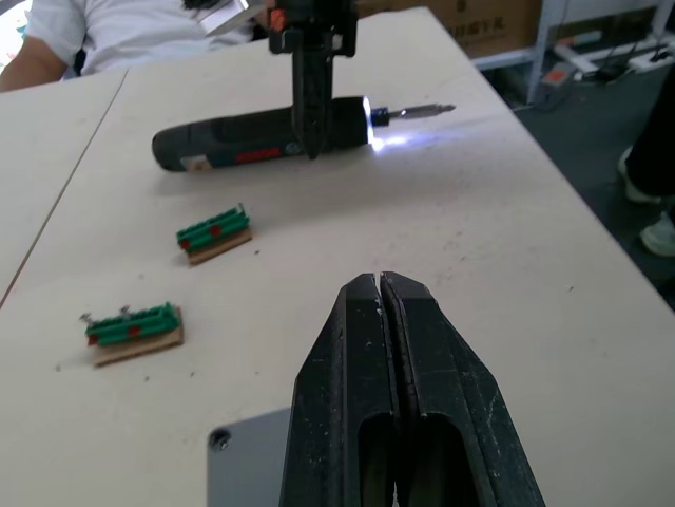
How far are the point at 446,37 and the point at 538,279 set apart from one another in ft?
1.143

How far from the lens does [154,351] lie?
23.4 centimetres

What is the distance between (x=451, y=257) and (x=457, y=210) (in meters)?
0.042

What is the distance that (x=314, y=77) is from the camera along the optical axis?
0.898ft

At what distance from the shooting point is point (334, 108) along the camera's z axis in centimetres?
31.7

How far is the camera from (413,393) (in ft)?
0.201

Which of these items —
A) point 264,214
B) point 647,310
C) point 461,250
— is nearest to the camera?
point 647,310

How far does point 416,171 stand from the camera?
31.1 centimetres

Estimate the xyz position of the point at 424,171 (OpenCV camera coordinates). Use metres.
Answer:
(0.064, -0.060, 0.310)

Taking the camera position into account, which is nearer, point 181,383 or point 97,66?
point 181,383

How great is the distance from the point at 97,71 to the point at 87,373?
81.5 cm

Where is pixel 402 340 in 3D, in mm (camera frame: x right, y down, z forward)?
(11, 15, 70)

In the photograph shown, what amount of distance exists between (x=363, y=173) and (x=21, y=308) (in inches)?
10.05

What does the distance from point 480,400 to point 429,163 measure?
0.273m

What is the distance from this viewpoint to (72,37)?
33.71 inches

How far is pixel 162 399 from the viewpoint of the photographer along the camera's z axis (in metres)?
0.212

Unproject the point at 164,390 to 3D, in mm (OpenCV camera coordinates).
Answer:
(-92, 72, 216)

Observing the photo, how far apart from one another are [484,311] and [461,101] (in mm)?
224

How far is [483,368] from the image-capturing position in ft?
0.223

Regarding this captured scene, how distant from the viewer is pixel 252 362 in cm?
21.9

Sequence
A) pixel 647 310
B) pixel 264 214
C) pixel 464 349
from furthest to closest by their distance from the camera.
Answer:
pixel 264 214 > pixel 647 310 > pixel 464 349

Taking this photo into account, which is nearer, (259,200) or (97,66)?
(259,200)

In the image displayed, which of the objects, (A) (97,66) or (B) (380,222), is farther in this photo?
(A) (97,66)
